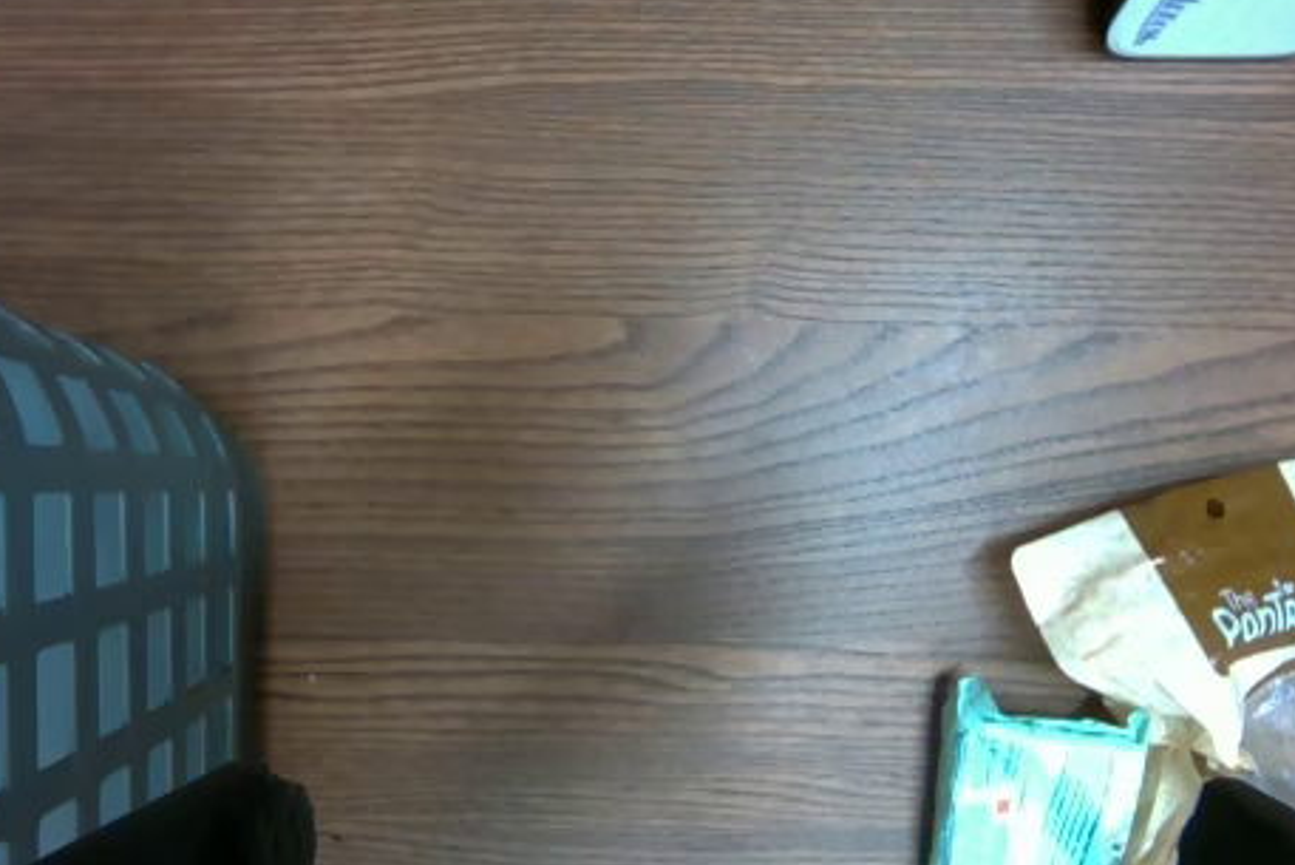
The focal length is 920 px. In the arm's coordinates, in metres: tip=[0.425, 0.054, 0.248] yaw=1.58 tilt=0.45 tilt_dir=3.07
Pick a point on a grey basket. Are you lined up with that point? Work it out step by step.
Grey basket: at (41, 492)
Spot straight below the gripper: (705, 579)
Gap right in the image: about -0.145 m
Gap up in the image: about 0.031 m
Image right, in the arm's axes = (cos(yaw), sin(yaw)) = (cos(1.58), sin(1.58)) = (-0.009, 1.000)
Image up, in the arm's axes = (-sin(yaw), cos(yaw)) = (-1.000, -0.009)
Move = gap right * image right + gap up * image up = -0.145 * (-0.009, 1.000) + 0.031 * (-1.000, -0.009) = (-0.030, -0.145) m
New position = tip + move = (0.425, 0.054) + (-0.030, -0.145) = (0.395, -0.091) m
Distance to move = sqrt((-0.030)^2 + (-0.145)^2) = 0.148 m
Lined up (within 0.02 m)? 0.148 >= 0.02, so no
